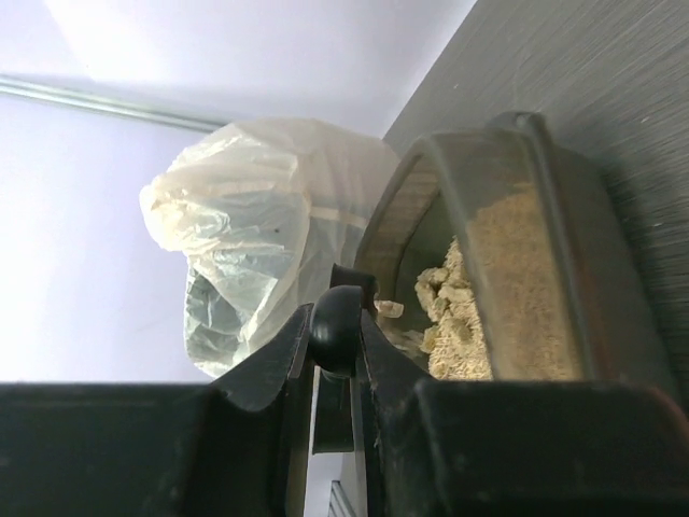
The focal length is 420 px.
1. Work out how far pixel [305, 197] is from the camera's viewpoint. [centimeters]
Around 35.4 centimeters.
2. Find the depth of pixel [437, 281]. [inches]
Around 16.3 inches.
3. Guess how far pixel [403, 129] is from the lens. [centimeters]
Around 73.9 centimeters.
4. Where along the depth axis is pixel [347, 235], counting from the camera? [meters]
Around 0.409 meters.
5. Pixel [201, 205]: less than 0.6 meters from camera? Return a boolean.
True
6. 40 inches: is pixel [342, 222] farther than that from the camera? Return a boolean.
False
